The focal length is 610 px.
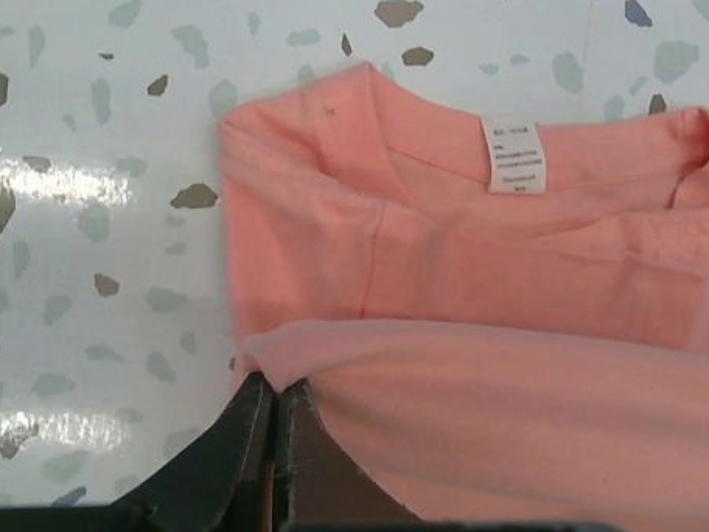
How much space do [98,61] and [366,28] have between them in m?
0.112

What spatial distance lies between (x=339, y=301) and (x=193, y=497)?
16.5 cm

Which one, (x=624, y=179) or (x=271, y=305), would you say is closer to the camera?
(x=271, y=305)

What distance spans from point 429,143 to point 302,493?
20.8 centimetres

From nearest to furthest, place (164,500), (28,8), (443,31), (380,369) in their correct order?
(164,500) → (380,369) → (28,8) → (443,31)

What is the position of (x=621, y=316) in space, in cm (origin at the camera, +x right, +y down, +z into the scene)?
(11.9, 2.3, 28.0)

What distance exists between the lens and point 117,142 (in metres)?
0.244

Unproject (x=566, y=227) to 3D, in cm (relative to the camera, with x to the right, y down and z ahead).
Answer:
(9.5, -1.7, 27.9)

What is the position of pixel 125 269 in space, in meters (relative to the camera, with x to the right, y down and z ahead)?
(-0.096, 0.002, 0.247)

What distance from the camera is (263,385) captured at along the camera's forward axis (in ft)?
0.433

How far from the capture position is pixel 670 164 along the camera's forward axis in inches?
11.33

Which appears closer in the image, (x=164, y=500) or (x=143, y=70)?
(x=164, y=500)

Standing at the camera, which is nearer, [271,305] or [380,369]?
[380,369]

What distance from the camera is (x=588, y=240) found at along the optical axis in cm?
27.8

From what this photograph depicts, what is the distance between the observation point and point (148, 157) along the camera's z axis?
0.247m

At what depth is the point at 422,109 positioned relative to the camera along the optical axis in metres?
0.266

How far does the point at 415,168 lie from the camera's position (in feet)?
0.866

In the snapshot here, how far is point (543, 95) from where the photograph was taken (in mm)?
280

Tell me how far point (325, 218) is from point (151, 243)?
78 mm

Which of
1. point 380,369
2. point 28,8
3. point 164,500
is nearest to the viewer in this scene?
point 164,500

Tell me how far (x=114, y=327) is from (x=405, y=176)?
0.455 feet

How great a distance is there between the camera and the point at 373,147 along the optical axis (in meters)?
0.253

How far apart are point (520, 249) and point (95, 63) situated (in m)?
0.195
